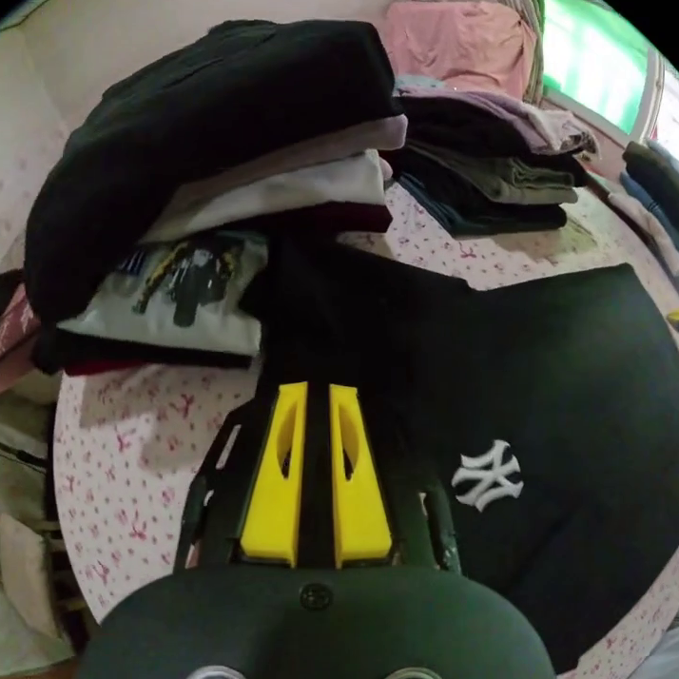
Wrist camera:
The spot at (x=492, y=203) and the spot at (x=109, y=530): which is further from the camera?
The spot at (x=492, y=203)

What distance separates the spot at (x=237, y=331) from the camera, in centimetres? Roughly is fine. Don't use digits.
Twenty-four centimetres

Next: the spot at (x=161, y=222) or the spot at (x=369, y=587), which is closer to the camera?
The spot at (x=369, y=587)

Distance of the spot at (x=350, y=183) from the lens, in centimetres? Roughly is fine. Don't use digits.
Twenty-three centimetres

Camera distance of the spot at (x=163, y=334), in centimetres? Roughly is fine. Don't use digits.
Twenty-two centimetres

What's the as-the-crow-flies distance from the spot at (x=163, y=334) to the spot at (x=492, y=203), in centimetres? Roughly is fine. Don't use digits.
Forty-eight centimetres

